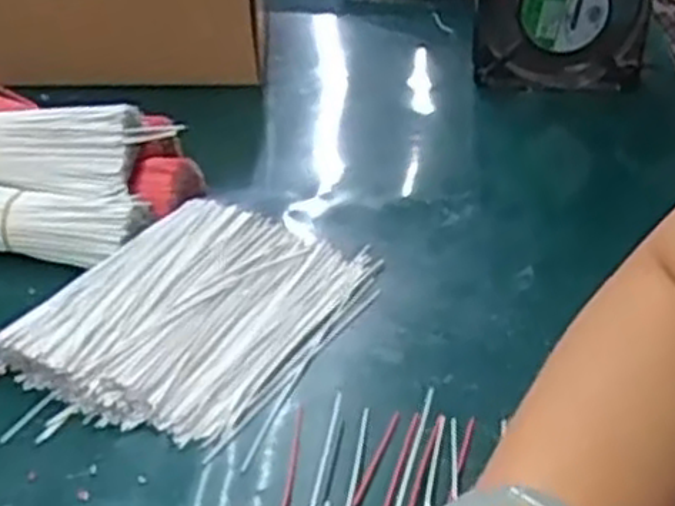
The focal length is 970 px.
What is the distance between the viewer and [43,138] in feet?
1.759

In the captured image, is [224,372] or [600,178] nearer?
[224,372]

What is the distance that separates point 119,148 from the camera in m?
0.533

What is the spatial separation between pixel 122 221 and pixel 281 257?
0.275 ft

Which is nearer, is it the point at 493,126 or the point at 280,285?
the point at 280,285

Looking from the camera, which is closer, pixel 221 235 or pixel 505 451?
pixel 505 451

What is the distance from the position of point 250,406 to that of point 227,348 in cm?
3.8

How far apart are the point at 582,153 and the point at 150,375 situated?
1.357 ft

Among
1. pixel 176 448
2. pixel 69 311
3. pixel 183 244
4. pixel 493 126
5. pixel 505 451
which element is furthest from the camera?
pixel 493 126

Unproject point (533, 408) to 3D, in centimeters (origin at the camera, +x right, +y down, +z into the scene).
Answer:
(7.2, 5.7, 35.0)

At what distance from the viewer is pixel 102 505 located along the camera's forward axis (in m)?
0.385

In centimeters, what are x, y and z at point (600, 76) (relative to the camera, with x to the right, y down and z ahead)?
(19.2, -12.9, 70.3)

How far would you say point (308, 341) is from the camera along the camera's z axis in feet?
1.538

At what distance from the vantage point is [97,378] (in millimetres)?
425

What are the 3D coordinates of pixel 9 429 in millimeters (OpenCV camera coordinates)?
(-139, 76, 421)

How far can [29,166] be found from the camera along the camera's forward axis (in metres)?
0.537

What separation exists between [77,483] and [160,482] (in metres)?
0.033

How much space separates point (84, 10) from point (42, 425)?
36.6 centimetres

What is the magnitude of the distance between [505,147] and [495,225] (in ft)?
0.483

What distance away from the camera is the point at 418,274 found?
516 millimetres

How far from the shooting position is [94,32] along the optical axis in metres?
0.724

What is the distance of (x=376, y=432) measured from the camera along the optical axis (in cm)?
41.4

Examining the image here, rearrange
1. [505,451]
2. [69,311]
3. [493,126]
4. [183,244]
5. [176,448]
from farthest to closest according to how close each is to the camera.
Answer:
1. [493,126]
2. [183,244]
3. [69,311]
4. [176,448]
5. [505,451]
